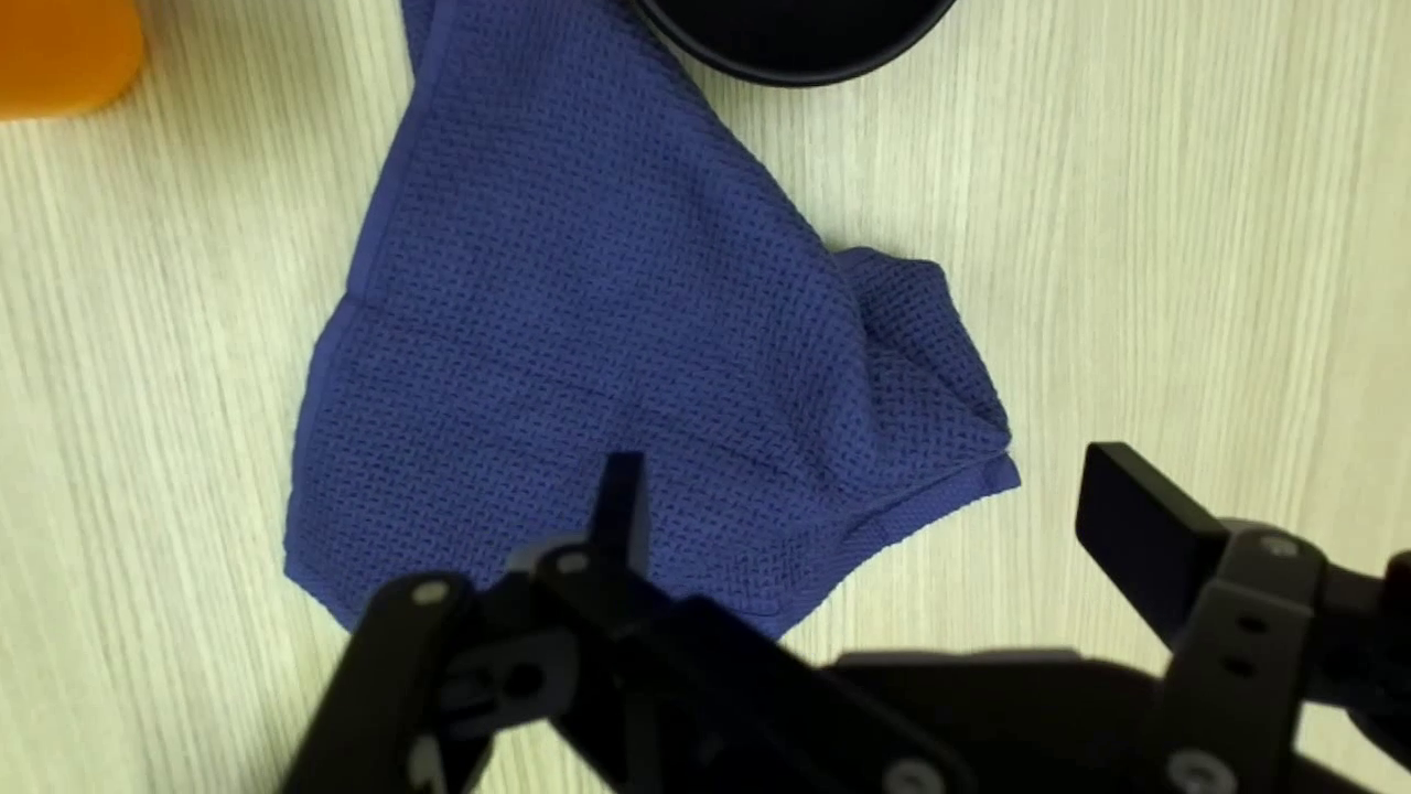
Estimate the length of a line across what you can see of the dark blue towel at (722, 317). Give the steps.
Physical span ≈ 21.7 cm
Opposite edges: (336, 309), (960, 323)
Apparent span = √((960 − 336)² + (323 − 309)²) = 624 px
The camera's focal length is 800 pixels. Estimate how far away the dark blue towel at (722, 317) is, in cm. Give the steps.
Depth = focal length × physical span / apparent span = 800 × 21.7 / 624 = 27.8 cm
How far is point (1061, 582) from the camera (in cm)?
38.1
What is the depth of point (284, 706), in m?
0.344
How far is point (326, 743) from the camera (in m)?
0.081
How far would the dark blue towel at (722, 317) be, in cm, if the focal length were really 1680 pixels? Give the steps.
Depth = focal length × physical span / apparent span = 1680 × 21.7 / 624 = 58.4 cm
